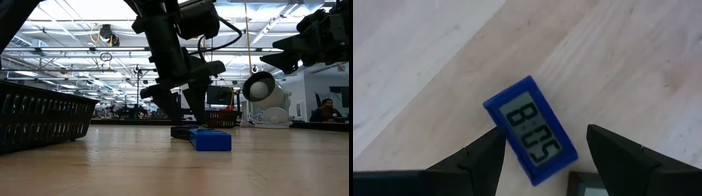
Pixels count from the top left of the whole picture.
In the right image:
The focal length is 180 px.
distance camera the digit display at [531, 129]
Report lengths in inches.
Approximately 4.4in

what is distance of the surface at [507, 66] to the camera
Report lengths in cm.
Approximately 11.9cm

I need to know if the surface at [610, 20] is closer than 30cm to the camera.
Yes

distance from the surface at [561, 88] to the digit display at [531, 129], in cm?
Approximately 3.6cm

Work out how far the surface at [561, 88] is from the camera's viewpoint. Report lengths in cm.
Approximately 12.4cm

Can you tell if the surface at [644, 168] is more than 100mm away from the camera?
No

